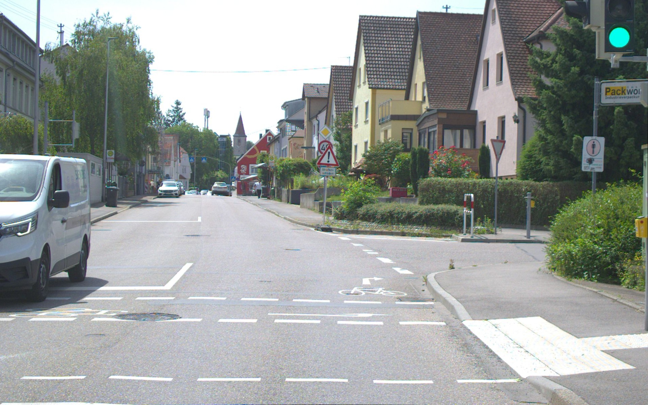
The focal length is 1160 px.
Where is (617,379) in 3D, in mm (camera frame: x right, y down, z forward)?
(2371, 1439, 9271)

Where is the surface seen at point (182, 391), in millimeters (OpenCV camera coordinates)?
(-1086, 1492, 8986)

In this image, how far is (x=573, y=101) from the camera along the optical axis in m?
36.9

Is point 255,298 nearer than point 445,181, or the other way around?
point 255,298

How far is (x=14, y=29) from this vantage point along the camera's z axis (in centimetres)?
6826

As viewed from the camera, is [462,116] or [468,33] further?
[468,33]

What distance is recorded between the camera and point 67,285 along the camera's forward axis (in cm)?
1587

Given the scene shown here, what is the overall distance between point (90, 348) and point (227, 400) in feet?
10.3

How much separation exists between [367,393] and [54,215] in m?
7.59

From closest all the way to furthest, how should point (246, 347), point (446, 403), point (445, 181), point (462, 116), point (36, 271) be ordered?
point (446, 403), point (246, 347), point (36, 271), point (445, 181), point (462, 116)

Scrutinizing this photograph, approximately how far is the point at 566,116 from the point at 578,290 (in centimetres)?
2068

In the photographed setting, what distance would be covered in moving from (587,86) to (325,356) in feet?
89.7

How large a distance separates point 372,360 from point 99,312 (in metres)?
5.05

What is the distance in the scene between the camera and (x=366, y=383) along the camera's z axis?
9370 millimetres

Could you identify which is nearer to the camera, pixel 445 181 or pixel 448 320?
pixel 448 320

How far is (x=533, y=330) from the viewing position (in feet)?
41.4

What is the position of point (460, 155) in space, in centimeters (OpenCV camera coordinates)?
(544, -166, 4534)

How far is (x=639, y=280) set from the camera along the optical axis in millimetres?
17192

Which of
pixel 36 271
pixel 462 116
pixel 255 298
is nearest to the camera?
pixel 36 271

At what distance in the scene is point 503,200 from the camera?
40.3 m

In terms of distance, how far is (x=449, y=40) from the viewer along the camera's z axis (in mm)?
67518

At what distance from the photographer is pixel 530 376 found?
381 inches

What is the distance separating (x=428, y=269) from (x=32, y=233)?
10.2 meters
